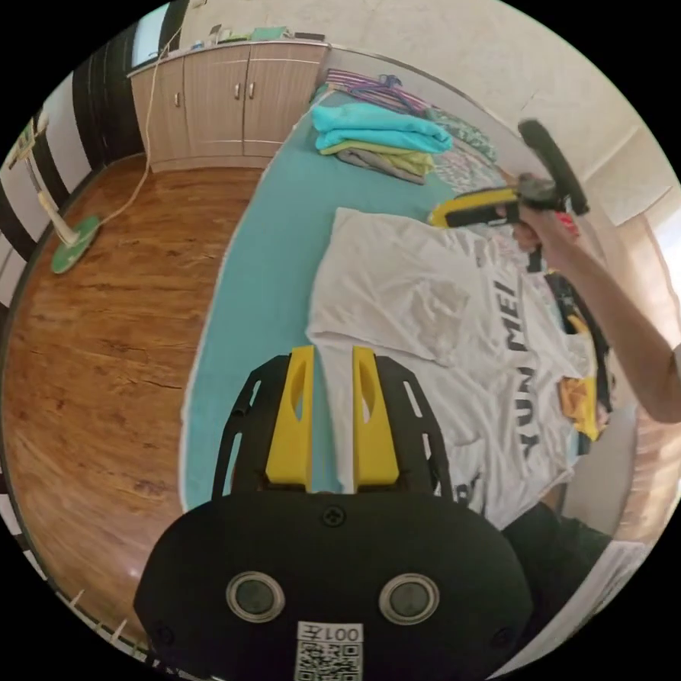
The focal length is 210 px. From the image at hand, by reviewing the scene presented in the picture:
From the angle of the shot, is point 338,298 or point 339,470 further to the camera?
point 338,298

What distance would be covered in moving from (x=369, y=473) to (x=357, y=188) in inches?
22.13

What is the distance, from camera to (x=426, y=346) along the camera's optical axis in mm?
334

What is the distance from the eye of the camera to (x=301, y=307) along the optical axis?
0.994ft

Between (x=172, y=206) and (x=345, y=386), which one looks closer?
(x=345, y=386)

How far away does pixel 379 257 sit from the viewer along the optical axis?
14.51 inches

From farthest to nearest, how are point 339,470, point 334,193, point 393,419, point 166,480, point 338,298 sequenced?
point 166,480 → point 334,193 → point 338,298 → point 339,470 → point 393,419

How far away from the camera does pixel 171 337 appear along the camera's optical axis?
779 millimetres

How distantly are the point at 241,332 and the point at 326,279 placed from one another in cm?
14.8

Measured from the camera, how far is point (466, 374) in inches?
13.44

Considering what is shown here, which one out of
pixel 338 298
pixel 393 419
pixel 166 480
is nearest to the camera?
pixel 393 419

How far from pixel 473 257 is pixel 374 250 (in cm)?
30.3

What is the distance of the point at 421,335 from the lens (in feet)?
1.11

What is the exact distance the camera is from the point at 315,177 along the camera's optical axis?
1.389 feet

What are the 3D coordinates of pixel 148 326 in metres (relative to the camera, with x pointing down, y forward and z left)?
(-0.079, 0.751, 0.887)

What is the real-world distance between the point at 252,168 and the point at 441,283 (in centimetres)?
171.3

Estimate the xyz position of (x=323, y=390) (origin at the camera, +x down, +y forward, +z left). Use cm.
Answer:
(6.4, 27.2, 2.2)

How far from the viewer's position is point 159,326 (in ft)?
2.53

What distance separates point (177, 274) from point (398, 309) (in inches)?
42.77

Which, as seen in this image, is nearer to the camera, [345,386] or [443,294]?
[345,386]

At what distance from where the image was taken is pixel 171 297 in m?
0.82

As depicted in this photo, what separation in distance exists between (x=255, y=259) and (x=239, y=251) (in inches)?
1.31

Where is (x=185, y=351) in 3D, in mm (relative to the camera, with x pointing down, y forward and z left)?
(39, 785, 670)
